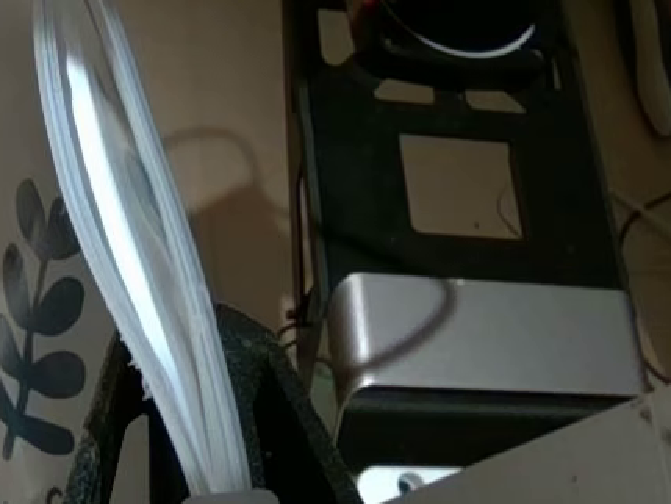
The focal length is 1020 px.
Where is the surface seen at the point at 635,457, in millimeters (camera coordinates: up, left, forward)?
(-51, -72, 268)

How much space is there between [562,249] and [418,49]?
0.115m

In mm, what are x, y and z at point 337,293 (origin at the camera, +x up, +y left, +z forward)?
(-18, 1, 451)

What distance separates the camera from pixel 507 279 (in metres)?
0.487

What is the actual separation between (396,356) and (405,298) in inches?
1.10

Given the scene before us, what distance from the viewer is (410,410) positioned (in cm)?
43.9

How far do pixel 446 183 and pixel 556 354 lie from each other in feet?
0.310

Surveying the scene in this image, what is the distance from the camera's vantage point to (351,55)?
51.7cm

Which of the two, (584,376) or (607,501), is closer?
(607,501)

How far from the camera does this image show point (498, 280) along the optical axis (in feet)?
1.591

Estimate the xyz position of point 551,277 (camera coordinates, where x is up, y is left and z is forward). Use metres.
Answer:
(-0.013, -0.094, 0.496)

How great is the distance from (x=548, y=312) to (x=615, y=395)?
0.045 meters

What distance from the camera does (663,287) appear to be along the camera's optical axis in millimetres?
1558

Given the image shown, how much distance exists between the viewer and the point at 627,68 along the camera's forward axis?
66.11 inches

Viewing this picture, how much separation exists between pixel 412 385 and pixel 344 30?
0.610 ft

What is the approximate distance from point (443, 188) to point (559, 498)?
0.756ft

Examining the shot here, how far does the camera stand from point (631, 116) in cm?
166.8

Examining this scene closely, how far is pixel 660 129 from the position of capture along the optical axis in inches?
64.74

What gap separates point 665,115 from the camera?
1.630m
